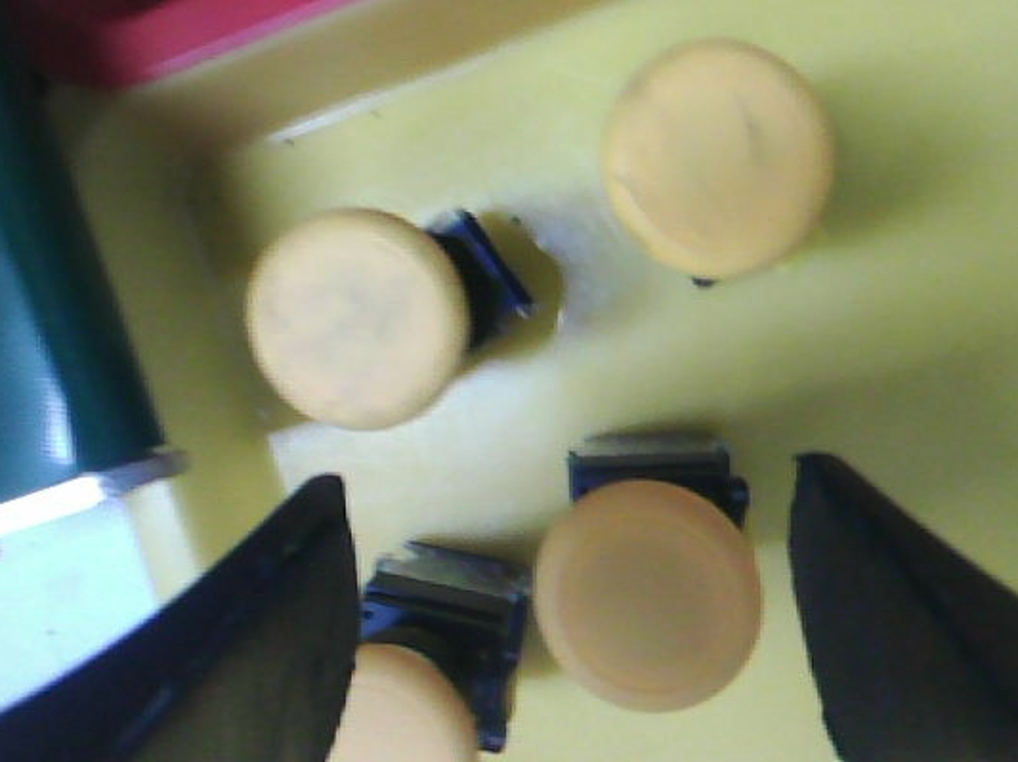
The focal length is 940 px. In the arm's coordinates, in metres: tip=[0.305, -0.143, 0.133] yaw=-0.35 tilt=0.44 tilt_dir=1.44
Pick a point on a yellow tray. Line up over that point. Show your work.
Yellow tray: pixel (992, 96)
Where the gripper would land: (611, 487)
Error right in the image ≈ 0.087 m
Error up in the image ≈ 0.080 m
Image right, in the arm's axes = (cos(yaw), sin(yaw)) = (cos(-0.35), sin(-0.35)) = (0.939, -0.343)
Image up, in the arm's axes = (-sin(yaw), cos(yaw)) = (0.343, 0.939)
Move = error right × image right + error up × image up = 0.087 × (0.939, -0.343) + 0.080 × (0.343, 0.939) = (0.109, 0.045) m
New position = tip + move = (0.305, -0.143) + (0.109, 0.045) = (0.414, -0.098) m
Distance to move = √(0.109² + 0.045²) = 0.118 m
Lined up to begin with (within 0.02 m)? 0.118 ≥ 0.02, so no
